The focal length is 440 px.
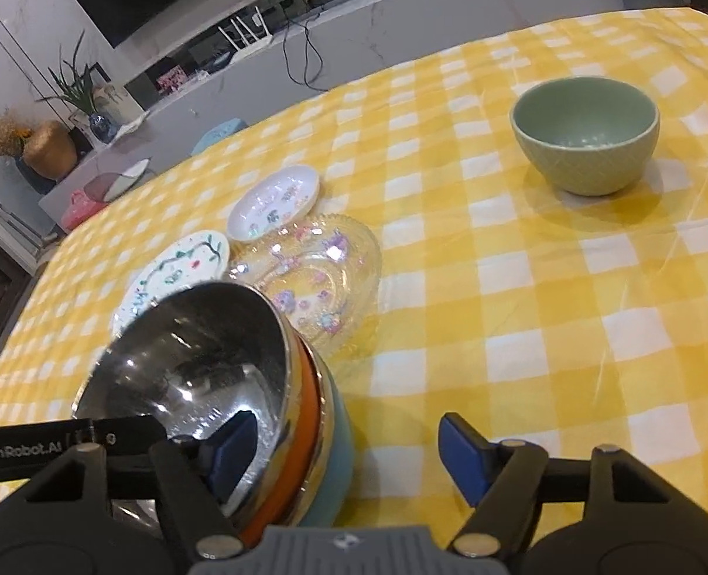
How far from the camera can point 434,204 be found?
1.030 feet

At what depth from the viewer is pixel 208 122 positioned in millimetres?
1779

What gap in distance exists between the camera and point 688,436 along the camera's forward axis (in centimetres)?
14.4

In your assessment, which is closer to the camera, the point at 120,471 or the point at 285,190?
the point at 120,471

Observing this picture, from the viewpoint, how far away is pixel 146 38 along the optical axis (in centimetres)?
167.9

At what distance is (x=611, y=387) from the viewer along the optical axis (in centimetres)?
17.7

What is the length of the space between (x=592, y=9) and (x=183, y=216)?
166.8 centimetres

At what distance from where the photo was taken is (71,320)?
0.488 m

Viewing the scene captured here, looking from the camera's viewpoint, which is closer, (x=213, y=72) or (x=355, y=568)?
(x=355, y=568)

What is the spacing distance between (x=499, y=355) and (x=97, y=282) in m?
0.518

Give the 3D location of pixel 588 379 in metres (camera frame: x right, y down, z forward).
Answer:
(0.112, 0.043, 0.186)

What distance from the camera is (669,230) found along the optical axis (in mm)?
212

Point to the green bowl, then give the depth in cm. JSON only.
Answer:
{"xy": [585, 136], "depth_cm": 26.8}

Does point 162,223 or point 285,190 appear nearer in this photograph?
point 285,190

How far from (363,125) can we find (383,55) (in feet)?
4.327

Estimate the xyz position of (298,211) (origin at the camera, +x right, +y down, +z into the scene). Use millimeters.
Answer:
(-47, -65, 369)

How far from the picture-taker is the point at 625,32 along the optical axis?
36.7 cm

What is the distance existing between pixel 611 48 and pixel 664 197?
0.792 feet
